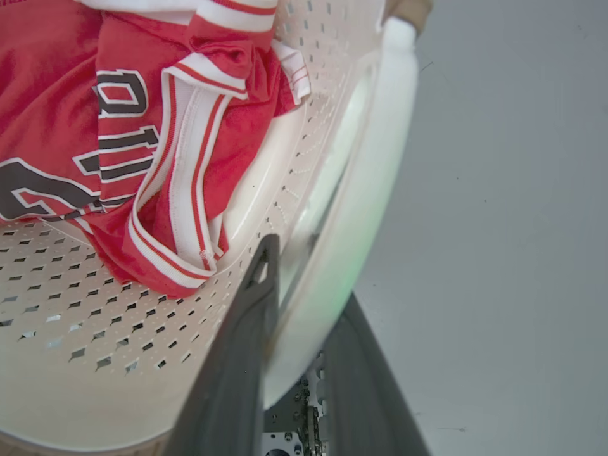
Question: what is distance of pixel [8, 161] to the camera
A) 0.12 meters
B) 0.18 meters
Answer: B

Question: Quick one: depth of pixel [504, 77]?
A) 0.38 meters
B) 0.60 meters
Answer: A

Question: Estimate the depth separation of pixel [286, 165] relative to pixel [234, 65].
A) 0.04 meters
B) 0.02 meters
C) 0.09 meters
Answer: A

